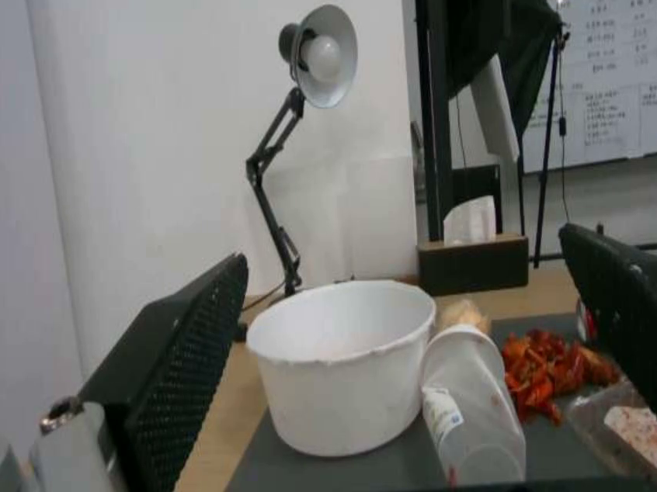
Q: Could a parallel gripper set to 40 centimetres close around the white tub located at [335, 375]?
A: Yes.
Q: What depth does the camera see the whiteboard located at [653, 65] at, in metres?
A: Its depth is about 2.464 metres.
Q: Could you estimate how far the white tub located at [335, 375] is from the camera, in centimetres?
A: Around 35.8 centimetres.
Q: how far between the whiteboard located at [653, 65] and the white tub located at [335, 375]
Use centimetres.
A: 297.2 centimetres or so.
